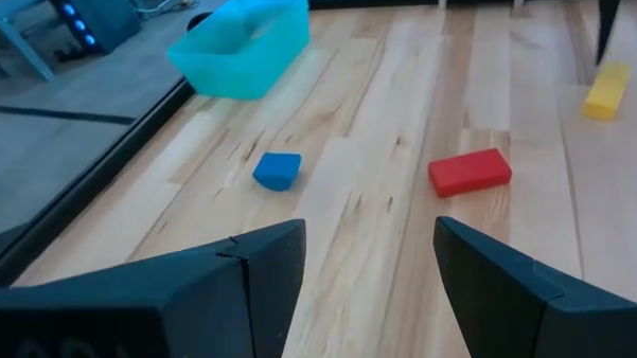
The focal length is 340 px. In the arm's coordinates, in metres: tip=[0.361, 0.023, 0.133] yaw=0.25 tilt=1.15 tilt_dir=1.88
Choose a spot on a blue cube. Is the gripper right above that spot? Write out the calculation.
Blue cube: at (276, 172)
Spot straight below the gripper: below the picture
Error right in the picture: about -0.085 m
Error up in the picture: about 0.161 m
Picture right, in the arm's axes = (cos(yaw), sin(yaw)) = (cos(0.25), sin(0.25)) = (0.969, 0.247)
Picture up, in the arm's axes = (-sin(yaw), cos(yaw)) = (-0.247, 0.969)
Move = error right * picture right + error up * picture up = -0.085 * (0.969, 0.247) + 0.161 * (-0.247, 0.969) = (-0.122, 0.135) m
New position = tip + move = (0.361, 0.023) + (-0.122, 0.135) = (0.239, 0.158) m
Length of the move = sqrt((-0.122)^2 + 0.135^2) = 0.182 m
Lined up (within 0.02 m)? 0.182 >= 0.02, so no
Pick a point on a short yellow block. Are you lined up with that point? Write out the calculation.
Short yellow block: at (603, 100)
Spot straight below the gripper: below the picture
Error right in the picture: about 0.223 m
Error up in the picture: about 0.209 m
Picture right, in the arm's axes = (cos(yaw), sin(yaw)) = (cos(0.25), sin(0.25)) = (0.969, 0.247)
Picture up, in the arm's axes = (-sin(yaw), cos(yaw)) = (-0.247, 0.969)
Move = error right * picture right + error up * picture up = 0.223 * (0.969, 0.247) + 0.209 * (-0.247, 0.969) = (0.164, 0.258) m
New position = tip + move = (0.361, 0.023) + (0.164, 0.258) = (0.525, 0.281) m
Length of the move = sqrt(0.164^2 + 0.258^2) = 0.306 m
Lined up (within 0.02 m)? 0.306 >= 0.02, so no
